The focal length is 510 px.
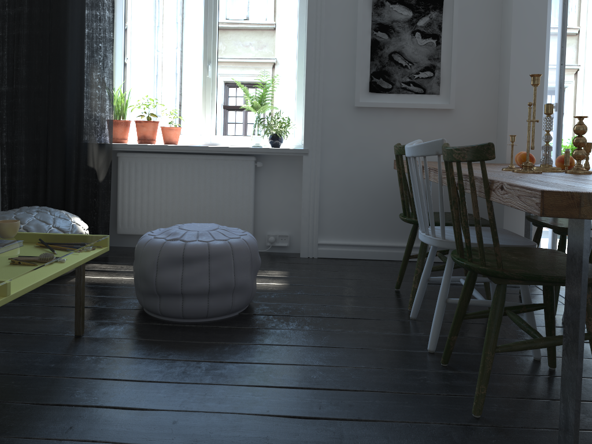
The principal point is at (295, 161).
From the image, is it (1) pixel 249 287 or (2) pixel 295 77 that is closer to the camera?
(1) pixel 249 287

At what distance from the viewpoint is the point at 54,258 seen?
7.98 metres

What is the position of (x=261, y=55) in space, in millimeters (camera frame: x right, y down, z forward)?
(-280, -846, 4080)

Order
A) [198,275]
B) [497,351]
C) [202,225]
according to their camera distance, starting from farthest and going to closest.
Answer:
[202,225]
[198,275]
[497,351]

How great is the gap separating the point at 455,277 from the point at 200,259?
1.16m

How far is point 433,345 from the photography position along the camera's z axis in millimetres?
1997

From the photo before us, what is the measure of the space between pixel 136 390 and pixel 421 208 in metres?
1.26

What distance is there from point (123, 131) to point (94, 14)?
86 cm

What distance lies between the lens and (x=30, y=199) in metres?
3.55

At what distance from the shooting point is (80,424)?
144 centimetres

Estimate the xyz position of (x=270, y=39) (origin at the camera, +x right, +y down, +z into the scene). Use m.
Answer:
(-0.20, -0.97, 4.07)

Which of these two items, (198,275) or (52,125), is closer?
(198,275)

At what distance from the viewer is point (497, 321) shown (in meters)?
1.55

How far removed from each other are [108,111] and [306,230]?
63.2 inches

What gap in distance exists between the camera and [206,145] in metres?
4.12

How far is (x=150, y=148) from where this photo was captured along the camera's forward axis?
3620 millimetres

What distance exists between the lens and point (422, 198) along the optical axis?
6.92ft

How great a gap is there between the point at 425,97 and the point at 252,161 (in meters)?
1.30

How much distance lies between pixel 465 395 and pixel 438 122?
2.20 meters

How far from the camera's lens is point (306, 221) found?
141 inches

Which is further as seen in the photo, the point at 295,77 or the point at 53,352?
the point at 295,77

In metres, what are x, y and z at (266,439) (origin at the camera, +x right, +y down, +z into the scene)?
(-0.08, 0.76, 1.39)

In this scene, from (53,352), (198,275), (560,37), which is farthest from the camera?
(560,37)
